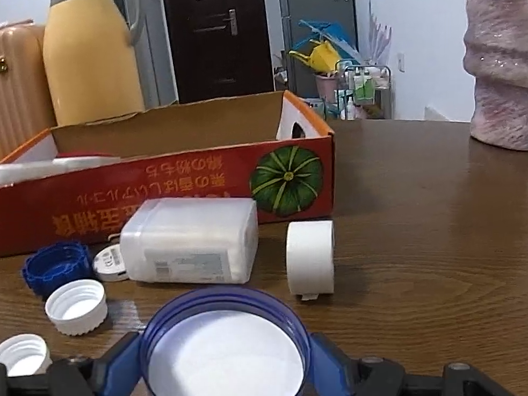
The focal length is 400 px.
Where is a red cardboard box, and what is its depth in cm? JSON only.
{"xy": [171, 187], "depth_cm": 30.9}
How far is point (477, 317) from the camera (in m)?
0.204
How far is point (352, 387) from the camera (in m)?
0.092
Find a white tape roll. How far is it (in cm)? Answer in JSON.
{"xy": [311, 265], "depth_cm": 22.0}
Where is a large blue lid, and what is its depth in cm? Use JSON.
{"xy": [225, 364], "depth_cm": 13.7}
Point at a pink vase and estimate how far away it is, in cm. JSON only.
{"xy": [507, 63], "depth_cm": 37.8}
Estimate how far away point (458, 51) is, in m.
0.977
